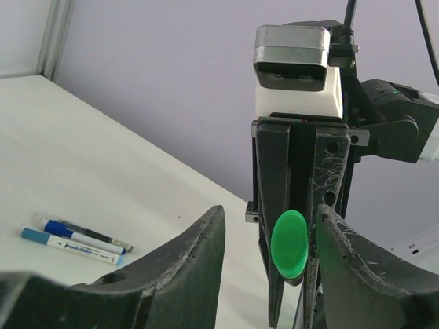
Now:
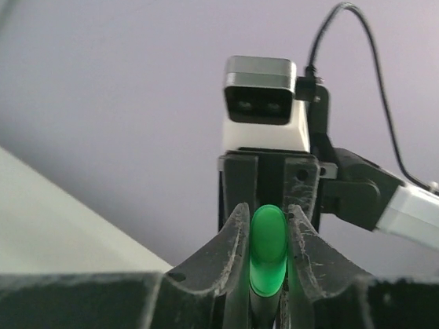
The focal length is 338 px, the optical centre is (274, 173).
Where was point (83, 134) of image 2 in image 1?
[153, 87]
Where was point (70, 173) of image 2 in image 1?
[148, 124]
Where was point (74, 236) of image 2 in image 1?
[160, 177]
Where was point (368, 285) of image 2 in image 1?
on the gripper
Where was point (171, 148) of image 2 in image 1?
[231, 91]
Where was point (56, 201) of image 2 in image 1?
[141, 149]
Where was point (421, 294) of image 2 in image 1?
on the gripper
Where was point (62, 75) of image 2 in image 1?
[127, 34]
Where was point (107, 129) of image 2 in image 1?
[172, 80]
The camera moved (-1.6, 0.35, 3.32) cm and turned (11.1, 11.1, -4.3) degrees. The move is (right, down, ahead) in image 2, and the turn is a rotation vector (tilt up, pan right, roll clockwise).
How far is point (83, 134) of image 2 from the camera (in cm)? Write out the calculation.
In image 1: (153, 87)
Lens distortion: small
Without the rotation = (153, 87) rotated by (-11.1, -11.1, 4.3) degrees = (83, 138)
Parallax in y = 138 − 134 = 4 px, too small to triangulate
Depth ≈ 69.3 cm
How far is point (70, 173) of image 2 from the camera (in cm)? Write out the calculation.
In image 1: (148, 124)
Lens distortion: small
Without the rotation = (148, 124) rotated by (-11.1, -11.1, 4.3) degrees = (71, 176)
Parallax in y = 176 − 173 = 3 px, too small to triangulate
Depth ≈ 70.5 cm
